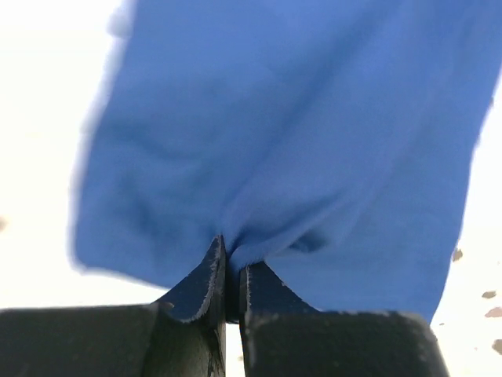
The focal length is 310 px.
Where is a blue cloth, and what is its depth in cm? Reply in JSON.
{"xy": [306, 131], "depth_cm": 19.0}
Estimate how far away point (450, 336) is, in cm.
26.9
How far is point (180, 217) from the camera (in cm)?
21.5
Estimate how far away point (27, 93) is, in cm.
21.9
